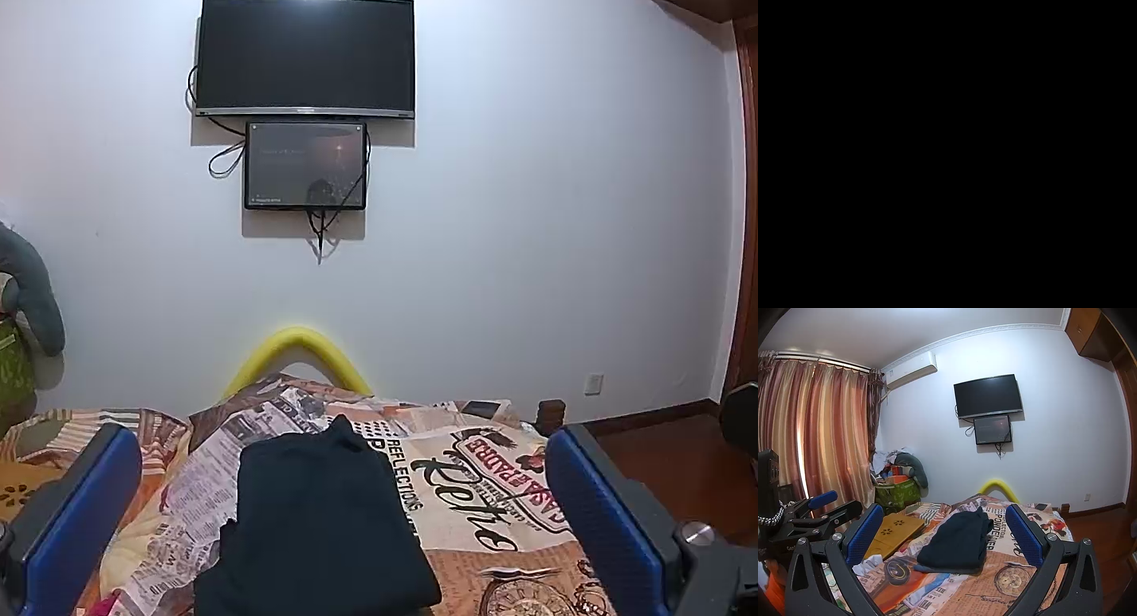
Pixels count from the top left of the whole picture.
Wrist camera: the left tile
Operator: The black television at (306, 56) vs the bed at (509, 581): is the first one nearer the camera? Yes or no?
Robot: no
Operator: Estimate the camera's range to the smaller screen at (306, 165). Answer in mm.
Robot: 1510 mm
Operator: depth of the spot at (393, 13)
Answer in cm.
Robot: 145.9 cm
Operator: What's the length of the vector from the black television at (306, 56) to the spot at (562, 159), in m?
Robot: 1.030 m
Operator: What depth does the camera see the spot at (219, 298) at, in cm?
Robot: 162.4 cm
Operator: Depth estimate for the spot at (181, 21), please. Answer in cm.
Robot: 139.3 cm
